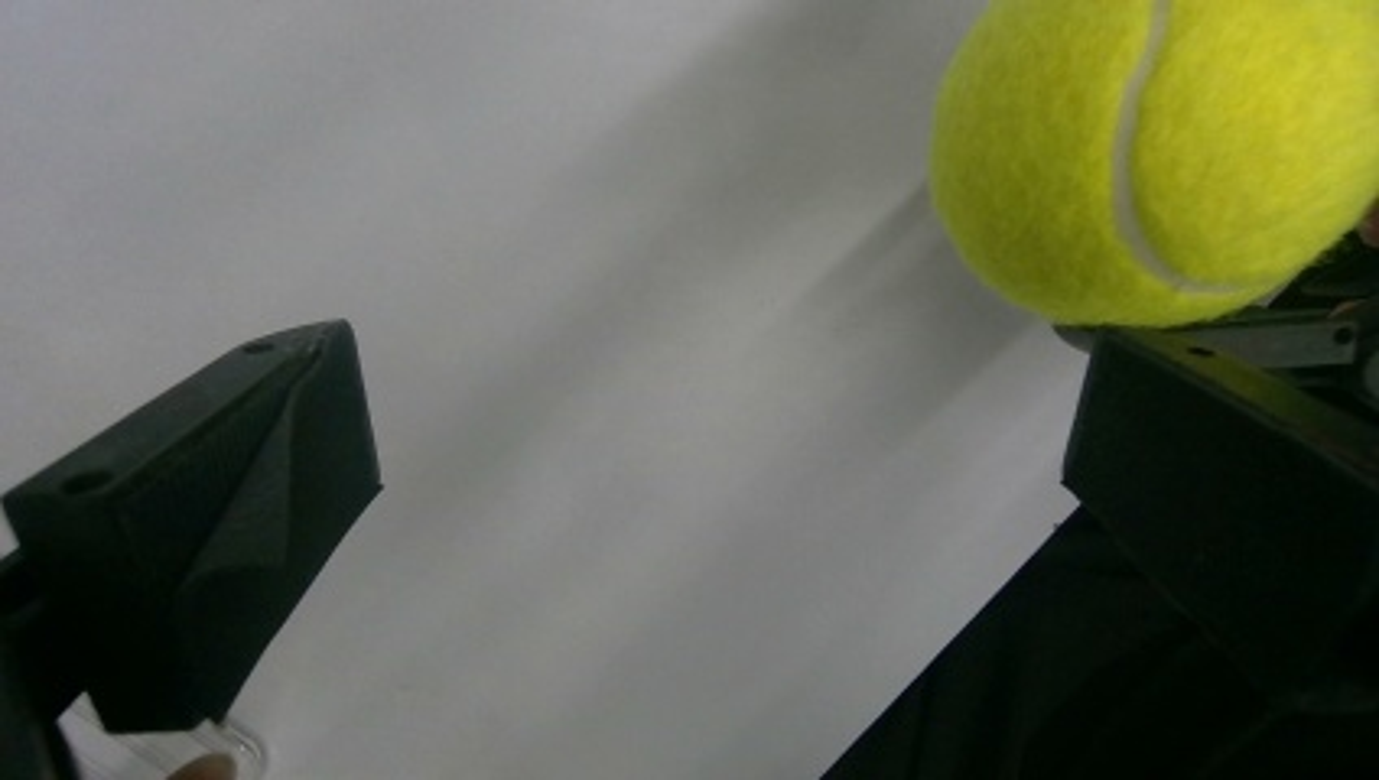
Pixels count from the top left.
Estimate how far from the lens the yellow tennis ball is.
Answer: roughly 0.099 metres
